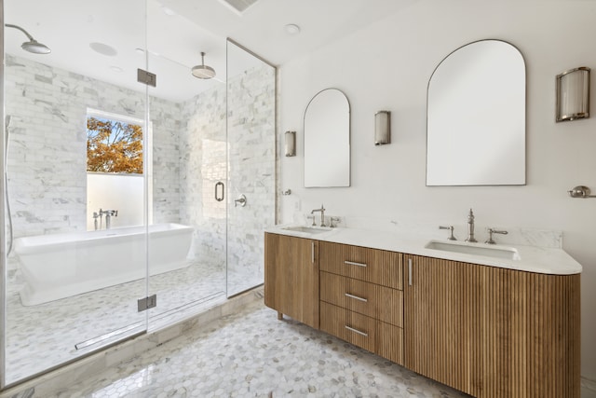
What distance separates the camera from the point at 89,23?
2.05 metres

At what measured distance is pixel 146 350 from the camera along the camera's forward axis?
5.92ft

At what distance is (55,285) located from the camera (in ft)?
6.82

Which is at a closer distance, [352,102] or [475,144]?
[475,144]

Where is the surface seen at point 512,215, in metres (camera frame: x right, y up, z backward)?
(1.41, -0.11, -1.56)

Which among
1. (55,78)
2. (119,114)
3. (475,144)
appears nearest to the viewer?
(475,144)

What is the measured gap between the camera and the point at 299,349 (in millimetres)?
1822

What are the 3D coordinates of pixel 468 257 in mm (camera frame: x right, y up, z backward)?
(902, -310, -1260)

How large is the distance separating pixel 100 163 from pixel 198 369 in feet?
6.87

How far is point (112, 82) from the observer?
2.31 m

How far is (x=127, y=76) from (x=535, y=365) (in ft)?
11.5

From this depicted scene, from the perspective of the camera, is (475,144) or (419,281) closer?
(419,281)

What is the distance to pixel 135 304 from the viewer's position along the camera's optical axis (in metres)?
2.22

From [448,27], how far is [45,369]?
3543 mm

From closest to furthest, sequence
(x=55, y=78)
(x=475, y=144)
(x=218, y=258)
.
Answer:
(x=475, y=144)
(x=55, y=78)
(x=218, y=258)

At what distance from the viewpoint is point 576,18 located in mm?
1380

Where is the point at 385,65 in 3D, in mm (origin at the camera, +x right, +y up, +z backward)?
(760, 1162, -2082)

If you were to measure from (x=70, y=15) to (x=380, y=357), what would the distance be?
3.59m

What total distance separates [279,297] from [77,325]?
5.42 ft

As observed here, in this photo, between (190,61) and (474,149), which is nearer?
(474,149)

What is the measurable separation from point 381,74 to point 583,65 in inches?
47.7

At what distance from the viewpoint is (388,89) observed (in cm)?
206

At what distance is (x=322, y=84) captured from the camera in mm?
2510
